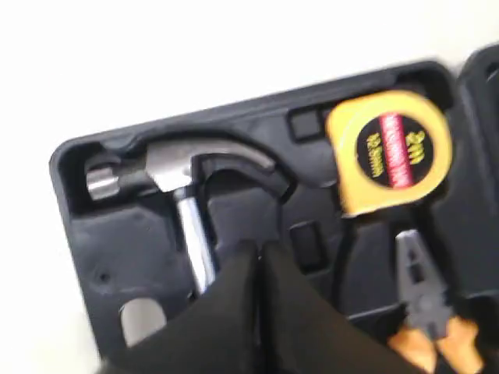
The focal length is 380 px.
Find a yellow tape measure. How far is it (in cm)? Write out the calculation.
Location: (390, 149)
Opposite edges: (336, 161), (449, 135)
Span in the image = sqrt((449 - 336)^2 + (161 - 135)^2) = 116 px
True span: about 5.9 cm
Depth = focal length * true span / span in the image = 380 * 5.9 / 116 = 19.3 cm
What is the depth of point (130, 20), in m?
0.219
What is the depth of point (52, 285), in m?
0.217
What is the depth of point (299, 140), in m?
0.194
